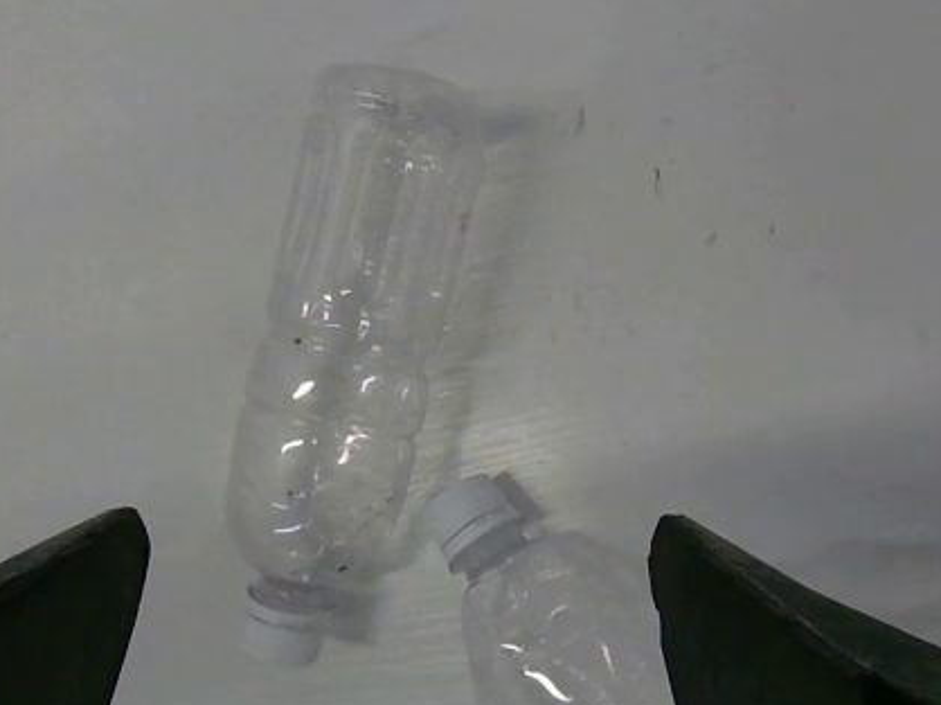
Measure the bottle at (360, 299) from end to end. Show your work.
Actual span ≈ 22.5 cm
Edge pixels: (277, 661), (412, 73)
Apparent span = √((412 − 277)² + (661 − 73)²) = 603 px
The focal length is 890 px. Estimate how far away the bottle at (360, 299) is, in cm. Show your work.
Depth = focal length × actual span ÷ apparent span = 890 × 22.5 ÷ 603 = 33.2 cm
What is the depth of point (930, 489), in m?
0.285
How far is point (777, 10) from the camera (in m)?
0.300
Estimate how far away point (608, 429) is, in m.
0.317
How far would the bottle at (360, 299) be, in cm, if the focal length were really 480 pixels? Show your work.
Depth = focal length × actual span ÷ apparent span = 480 × 22.5 ÷ 603 = 17.9 cm
